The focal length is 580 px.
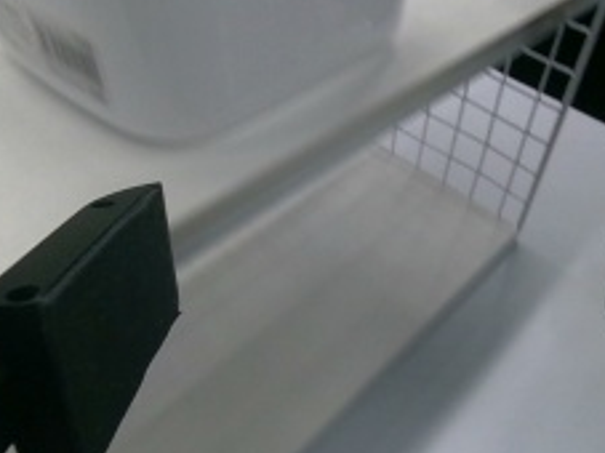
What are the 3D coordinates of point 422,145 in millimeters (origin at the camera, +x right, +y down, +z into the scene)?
(99, -67, 469)

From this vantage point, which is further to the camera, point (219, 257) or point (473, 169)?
point (473, 169)

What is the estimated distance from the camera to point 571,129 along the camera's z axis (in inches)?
20.22

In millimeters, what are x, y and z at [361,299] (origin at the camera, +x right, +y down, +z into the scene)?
(37, 46, 360)

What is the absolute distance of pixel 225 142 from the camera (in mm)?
174

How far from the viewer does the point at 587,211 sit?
0.438 m

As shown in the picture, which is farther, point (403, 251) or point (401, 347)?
point (403, 251)

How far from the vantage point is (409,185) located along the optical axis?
1.430 feet

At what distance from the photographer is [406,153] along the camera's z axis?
467 mm

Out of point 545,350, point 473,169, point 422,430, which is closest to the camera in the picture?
point 422,430

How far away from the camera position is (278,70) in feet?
0.574

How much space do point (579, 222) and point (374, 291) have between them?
0.186 m

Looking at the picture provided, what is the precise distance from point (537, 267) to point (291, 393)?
7.88 inches

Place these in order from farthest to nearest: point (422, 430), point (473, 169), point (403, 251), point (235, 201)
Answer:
point (473, 169) > point (403, 251) > point (422, 430) > point (235, 201)

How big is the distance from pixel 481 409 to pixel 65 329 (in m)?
0.299

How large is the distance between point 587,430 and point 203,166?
0.901 feet

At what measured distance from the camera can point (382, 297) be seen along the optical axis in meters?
0.361

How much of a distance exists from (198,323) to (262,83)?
0.675ft

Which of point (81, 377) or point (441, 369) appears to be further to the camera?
point (441, 369)

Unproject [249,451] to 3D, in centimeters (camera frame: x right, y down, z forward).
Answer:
(-2.6, 11.3, 29.2)

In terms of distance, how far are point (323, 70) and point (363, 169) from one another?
0.857 feet

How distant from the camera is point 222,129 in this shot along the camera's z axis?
175 mm

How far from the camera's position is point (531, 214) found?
0.435 meters
